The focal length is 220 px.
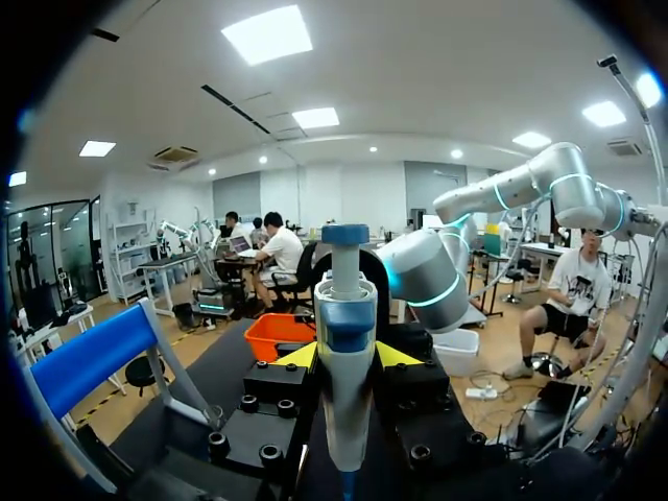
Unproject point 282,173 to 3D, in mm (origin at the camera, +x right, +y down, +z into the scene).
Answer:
(-1582, -2225, 5232)

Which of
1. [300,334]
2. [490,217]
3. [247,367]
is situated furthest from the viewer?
[490,217]

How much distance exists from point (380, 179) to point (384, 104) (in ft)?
8.936

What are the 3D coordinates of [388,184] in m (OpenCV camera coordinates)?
(1.085, -1.849, 5.085)

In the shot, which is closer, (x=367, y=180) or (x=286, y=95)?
(x=286, y=95)

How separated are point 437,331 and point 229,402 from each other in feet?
1.500

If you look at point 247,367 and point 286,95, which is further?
point 286,95

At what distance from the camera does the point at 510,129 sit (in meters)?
2.321

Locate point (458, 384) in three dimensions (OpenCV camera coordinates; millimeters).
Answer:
(817, 885, 1245)

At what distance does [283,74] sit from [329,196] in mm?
3576

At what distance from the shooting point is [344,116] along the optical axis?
2729 millimetres

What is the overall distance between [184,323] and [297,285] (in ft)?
4.852

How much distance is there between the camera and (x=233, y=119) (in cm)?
229.9

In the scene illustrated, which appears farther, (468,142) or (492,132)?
(468,142)

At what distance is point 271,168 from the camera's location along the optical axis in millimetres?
5195

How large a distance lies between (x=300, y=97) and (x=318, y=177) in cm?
293.2

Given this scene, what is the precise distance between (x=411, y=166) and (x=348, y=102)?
3124mm

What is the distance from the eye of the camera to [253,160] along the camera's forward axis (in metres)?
4.168

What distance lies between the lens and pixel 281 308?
2738mm

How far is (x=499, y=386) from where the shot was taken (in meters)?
1.102

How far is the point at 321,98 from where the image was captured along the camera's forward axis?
2173 millimetres

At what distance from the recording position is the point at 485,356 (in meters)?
1.494

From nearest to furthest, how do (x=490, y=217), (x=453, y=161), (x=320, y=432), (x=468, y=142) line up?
(x=320, y=432), (x=468, y=142), (x=453, y=161), (x=490, y=217)
